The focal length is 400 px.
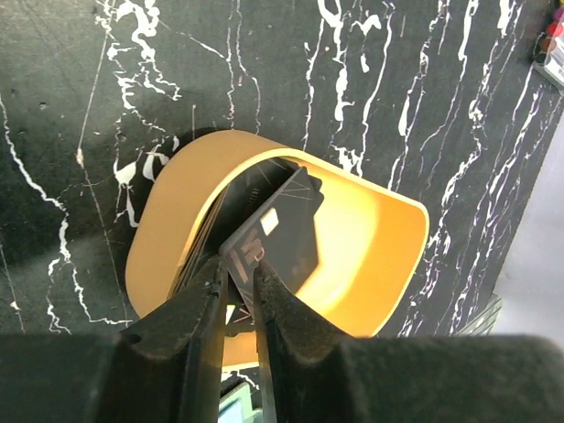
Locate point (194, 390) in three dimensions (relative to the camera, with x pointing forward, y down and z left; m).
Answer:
(0.054, 0.025, 0.012)

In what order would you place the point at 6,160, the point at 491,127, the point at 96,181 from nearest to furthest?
the point at 6,160 → the point at 96,181 → the point at 491,127

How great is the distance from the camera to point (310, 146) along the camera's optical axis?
0.732 feet

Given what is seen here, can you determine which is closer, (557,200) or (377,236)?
(377,236)

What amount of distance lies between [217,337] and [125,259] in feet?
0.297

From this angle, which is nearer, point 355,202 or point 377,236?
point 355,202

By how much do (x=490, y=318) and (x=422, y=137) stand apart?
488mm

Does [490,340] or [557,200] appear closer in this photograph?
[490,340]

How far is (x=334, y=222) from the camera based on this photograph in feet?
0.838

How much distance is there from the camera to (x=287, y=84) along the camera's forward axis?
194 mm

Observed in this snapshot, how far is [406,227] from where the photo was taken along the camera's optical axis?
26.8 centimetres

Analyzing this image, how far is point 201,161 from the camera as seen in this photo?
14.4 cm

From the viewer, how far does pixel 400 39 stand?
0.240m

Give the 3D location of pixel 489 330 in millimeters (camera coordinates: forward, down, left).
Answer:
(697, 200, -347)

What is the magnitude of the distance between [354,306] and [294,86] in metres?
0.159

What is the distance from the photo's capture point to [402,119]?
10.79 inches

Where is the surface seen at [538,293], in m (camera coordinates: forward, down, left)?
(0.619, 0.122, -0.379)

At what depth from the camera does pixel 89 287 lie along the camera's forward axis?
0.529 feet

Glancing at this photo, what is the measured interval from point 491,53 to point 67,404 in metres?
0.371

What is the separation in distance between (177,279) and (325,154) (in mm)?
128

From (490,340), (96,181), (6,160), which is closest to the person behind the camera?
(490,340)

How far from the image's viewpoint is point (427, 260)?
40.4 centimetres
